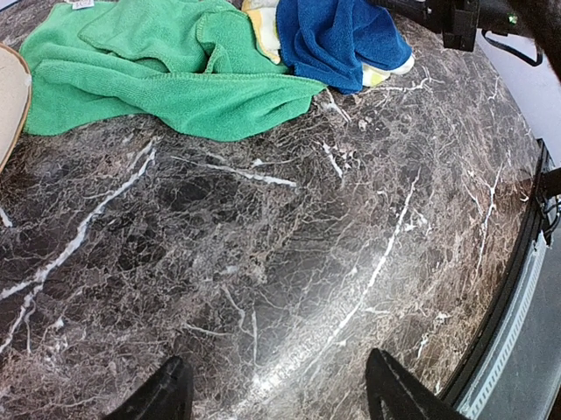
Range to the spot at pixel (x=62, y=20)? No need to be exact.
The camera depth at the spot at pixel (x=62, y=20) is 212 mm.
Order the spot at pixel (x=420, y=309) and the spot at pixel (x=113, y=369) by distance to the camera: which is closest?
Out of the spot at pixel (x=420, y=309) and the spot at pixel (x=113, y=369), closest to the camera is the spot at pixel (x=113, y=369).
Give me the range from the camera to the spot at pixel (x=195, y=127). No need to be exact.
Looking through the camera, the spot at pixel (x=195, y=127) is about 239 mm away.
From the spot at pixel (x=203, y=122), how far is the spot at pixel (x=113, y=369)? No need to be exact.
The 3D distance between the spot at pixel (x=203, y=122) and the spot at pixel (x=113, y=369) comes to 215 mm.
